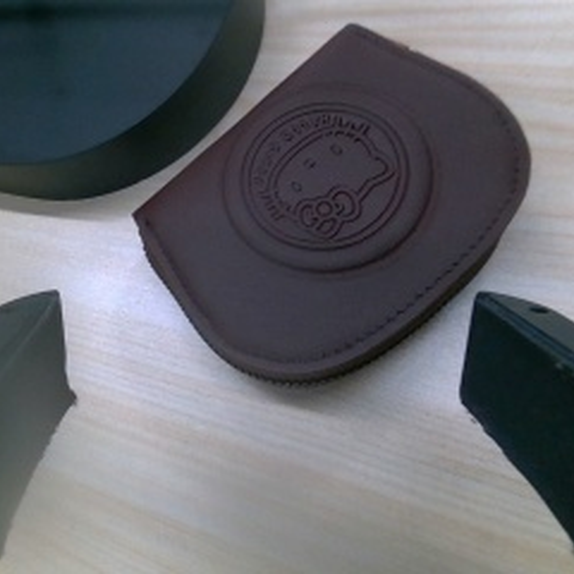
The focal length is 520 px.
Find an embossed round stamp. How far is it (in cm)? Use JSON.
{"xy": [328, 175], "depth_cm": 15.1}
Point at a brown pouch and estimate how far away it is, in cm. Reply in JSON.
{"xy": [328, 221], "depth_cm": 14.7}
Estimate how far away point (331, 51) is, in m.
0.165
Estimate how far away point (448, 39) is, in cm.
18.2
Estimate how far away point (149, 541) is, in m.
0.161
